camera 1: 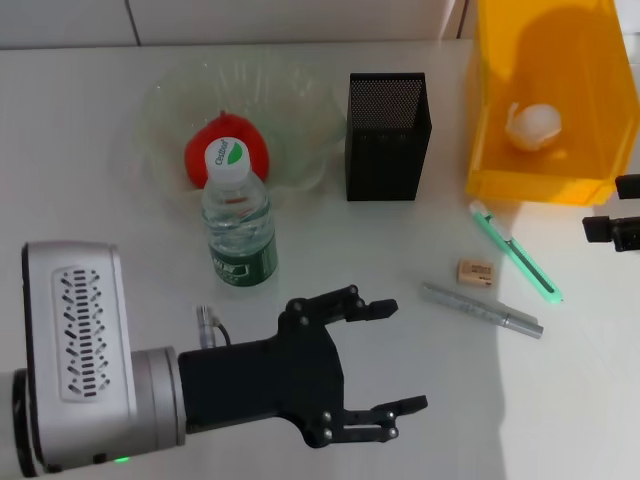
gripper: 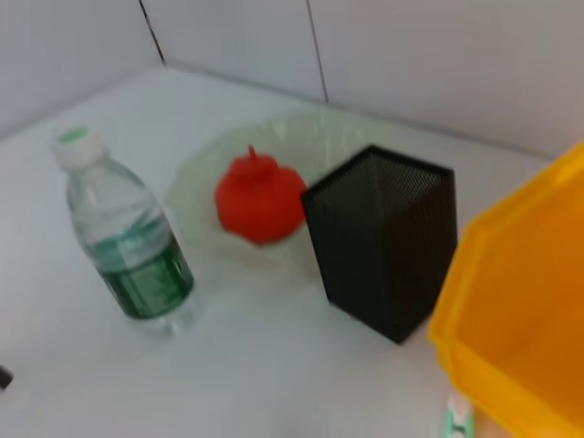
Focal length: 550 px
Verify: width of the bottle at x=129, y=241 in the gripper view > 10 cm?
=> no
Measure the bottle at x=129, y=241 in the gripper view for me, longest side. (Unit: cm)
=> ~16.0 cm
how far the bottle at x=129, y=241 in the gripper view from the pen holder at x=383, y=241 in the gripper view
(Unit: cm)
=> ~17.8 cm
